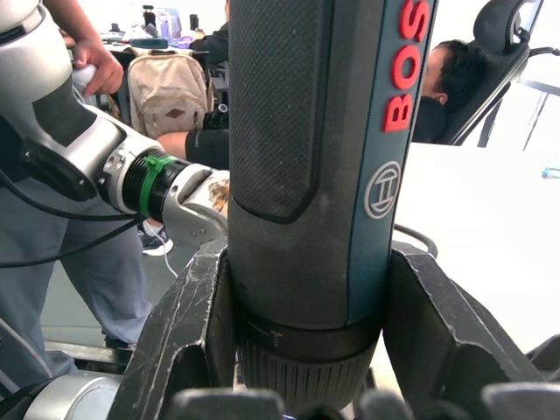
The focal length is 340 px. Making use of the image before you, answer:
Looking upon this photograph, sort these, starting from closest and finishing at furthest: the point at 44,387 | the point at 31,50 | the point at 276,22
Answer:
1. the point at 276,22
2. the point at 31,50
3. the point at 44,387

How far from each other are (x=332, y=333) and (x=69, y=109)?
0.276m

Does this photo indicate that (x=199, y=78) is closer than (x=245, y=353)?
No

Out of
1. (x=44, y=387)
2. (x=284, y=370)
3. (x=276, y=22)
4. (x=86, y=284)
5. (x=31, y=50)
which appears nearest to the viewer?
(x=276, y=22)

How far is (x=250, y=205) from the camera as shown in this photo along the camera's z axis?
0.219 ft

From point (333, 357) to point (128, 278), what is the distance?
0.855m

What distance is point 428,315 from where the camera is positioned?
0.063 meters

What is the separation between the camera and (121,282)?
2.686 ft

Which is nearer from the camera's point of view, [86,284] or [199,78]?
[86,284]

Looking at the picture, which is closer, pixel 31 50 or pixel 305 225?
pixel 305 225

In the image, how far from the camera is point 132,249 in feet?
2.666

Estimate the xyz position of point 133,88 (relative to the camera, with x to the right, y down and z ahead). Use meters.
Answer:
(-0.477, -0.379, 1.100)

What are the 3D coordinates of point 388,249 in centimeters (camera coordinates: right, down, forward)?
(2.2, 0.9, 7.3)

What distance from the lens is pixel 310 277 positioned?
0.218 ft

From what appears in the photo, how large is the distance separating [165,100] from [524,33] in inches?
42.29

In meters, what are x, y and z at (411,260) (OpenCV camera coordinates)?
(0.028, 0.011, 0.074)

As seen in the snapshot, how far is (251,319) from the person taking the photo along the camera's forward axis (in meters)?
0.077

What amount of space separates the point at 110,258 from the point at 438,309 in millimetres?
826

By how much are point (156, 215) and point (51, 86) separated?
0.385 feet

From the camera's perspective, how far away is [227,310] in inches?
2.96

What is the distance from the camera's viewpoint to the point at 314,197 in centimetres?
6.0

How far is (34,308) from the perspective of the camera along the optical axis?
0.620 meters

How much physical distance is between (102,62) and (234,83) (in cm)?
71.0
